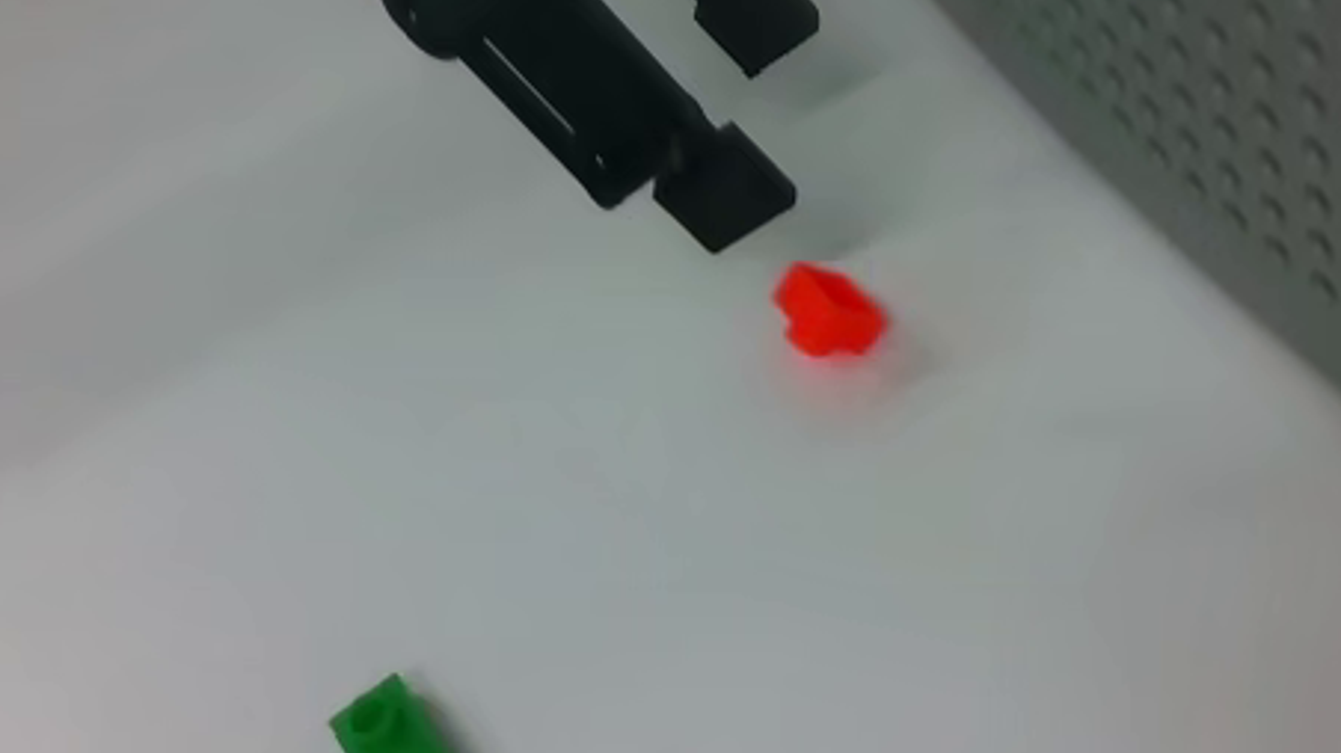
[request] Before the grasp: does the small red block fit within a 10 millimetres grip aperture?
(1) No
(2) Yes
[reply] (1) No
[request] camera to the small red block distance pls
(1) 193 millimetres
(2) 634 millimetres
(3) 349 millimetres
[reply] (3) 349 millimetres
